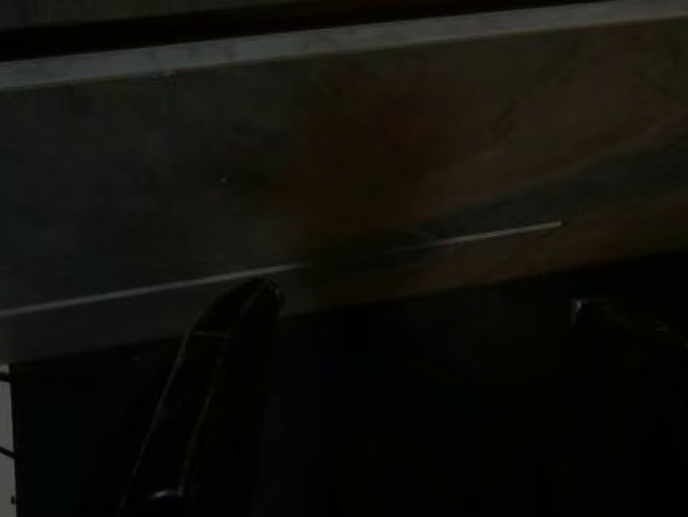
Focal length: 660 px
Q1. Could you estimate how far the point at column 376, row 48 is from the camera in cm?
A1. 14.8 cm

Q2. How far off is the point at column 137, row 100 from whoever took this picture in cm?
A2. 15.1 cm

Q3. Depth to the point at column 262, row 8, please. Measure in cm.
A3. 12.7 cm

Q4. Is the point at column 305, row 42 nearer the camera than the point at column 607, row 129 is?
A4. yes

